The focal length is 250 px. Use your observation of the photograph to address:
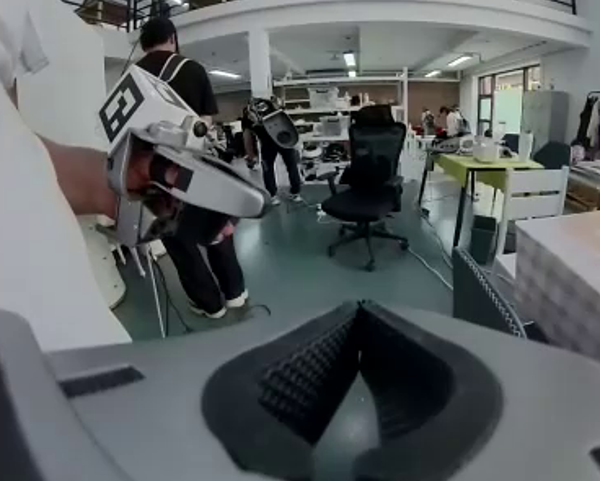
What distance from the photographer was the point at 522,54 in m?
2.874

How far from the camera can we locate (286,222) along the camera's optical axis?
2.759 meters

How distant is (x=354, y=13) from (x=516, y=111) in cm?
441.7

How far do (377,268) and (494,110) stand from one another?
537.8 cm

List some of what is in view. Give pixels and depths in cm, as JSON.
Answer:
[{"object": "chair", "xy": [488, 294], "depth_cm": 33.7}]

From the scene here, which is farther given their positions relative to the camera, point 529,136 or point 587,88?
point 587,88

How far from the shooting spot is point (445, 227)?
2.110 m

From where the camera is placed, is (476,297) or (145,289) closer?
(476,297)

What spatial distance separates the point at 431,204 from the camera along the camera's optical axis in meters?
2.629

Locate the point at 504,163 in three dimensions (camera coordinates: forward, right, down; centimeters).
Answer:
(124.2, 137.7, -47.3)

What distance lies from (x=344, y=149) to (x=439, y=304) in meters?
2.892

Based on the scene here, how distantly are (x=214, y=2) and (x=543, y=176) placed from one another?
5026 millimetres

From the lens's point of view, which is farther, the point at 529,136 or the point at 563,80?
the point at 563,80

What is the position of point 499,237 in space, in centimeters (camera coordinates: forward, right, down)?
(92.0, 91.7, 2.8)

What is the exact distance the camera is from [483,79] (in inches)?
144.07

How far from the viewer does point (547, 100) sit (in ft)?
8.132

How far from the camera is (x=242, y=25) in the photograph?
8.982ft

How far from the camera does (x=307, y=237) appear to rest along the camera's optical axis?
240.0cm
